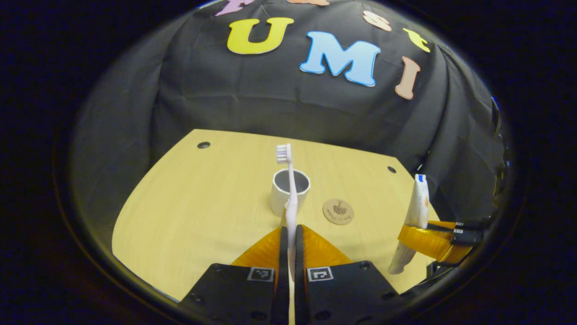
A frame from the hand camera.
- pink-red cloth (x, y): not found
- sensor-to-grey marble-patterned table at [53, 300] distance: not in view
- pixel of the worktop: [186, 213]
- round coaster in frame: yes
